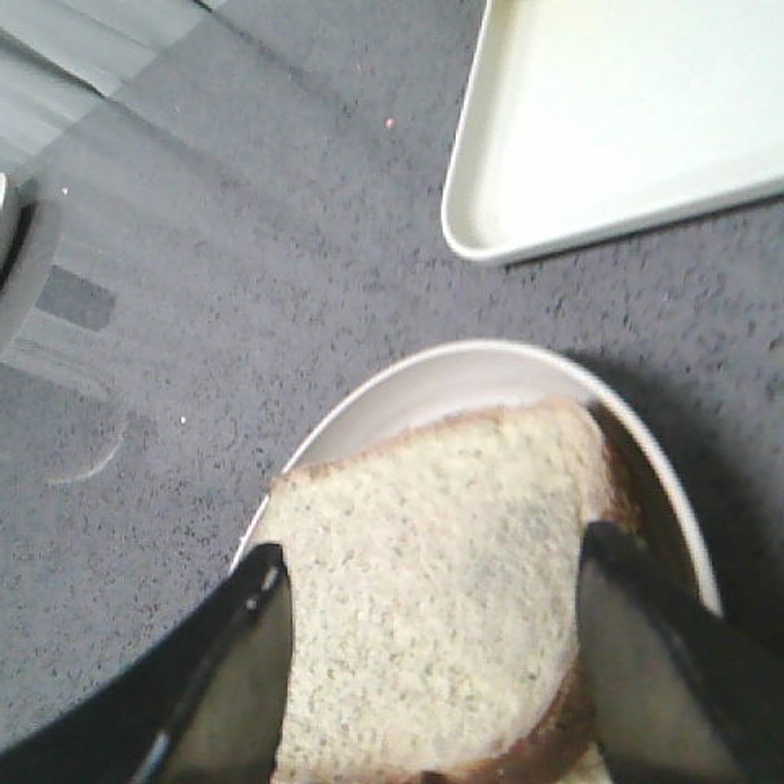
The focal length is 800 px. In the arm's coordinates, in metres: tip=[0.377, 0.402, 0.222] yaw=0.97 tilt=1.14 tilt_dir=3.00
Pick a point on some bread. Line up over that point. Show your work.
Bread: pixel (432, 546)
Where the gripper would land: (763, 698)
Error right in the picture: about -0.055 m
Error up in the picture: about 0.038 m
Picture right, in the arm's axes = (cos(yaw), sin(yaw)) = (cos(0.97), sin(0.97)) = (0.565, 0.825)
Picture up, in the arm's axes = (-sin(yaw), cos(yaw)) = (-0.825, 0.565)
Move = error right * picture right + error up * picture up = -0.055 * (0.565, 0.825) + 0.038 * (-0.825, 0.565) = (-0.062, -0.024) m
Target = tip + move = (0.377, 0.402) + (-0.062, -0.024) = (0.315, 0.378) m
Length of the move = sqrt((-0.062)^2 + (-0.024)^2) = 0.066 m
Lined up already (within 0.02 m)? 0.066 >= 0.02, so no
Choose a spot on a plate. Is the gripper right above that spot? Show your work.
Plate: pixel (449, 379)
Where the gripper would land: (763, 698)
Error right in the picture: about -0.066 m
Error up in the picture: about 0.103 m
Picture right, in the arm's axes = (cos(yaw), sin(yaw)) = (cos(0.97), sin(0.97)) = (0.565, 0.825)
Picture up, in the arm's axes = (-sin(yaw), cos(yaw)) = (-0.825, 0.565)
Move = error right * picture right + error up * picture up = -0.066 * (0.565, 0.825) + 0.103 * (-0.825, 0.565) = (-0.122, 0.004) m
Target = tip + move = (0.377, 0.402) + (-0.122, 0.004) = (0.255, 0.406) m
Length of the move = sqrt((-0.122)^2 + 0.004^2) = 0.122 m
Lined up (within 0.02 m)? 0.122 >= 0.02, so no
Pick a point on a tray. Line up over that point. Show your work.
Tray: pixel (616, 118)
Where the gripper would land: (763, 698)
Error right in the picture: about -0.001 m
Error up in the picture: about 0.186 m
Picture right, in the arm's axes = (cos(yaw), sin(yaw)) = (cos(0.97), sin(0.97)) = (0.565, 0.825)
Picture up, in the arm's axes = (-sin(yaw), cos(yaw)) = (-0.825, 0.565)
Move = error right * picture right + error up * picture up = -0.001 * (0.565, 0.825) + 0.186 * (-0.825, 0.565) = (-0.154, 0.104) m
Target = tip + move = (0.377, 0.402) + (-0.154, 0.104) = (0.223, 0.506) m
Length of the move = sqrt((-0.154)^2 + 0.104^2) = 0.186 m
Lined up already (within 0.02 m)? 0.186 >= 0.02, so no
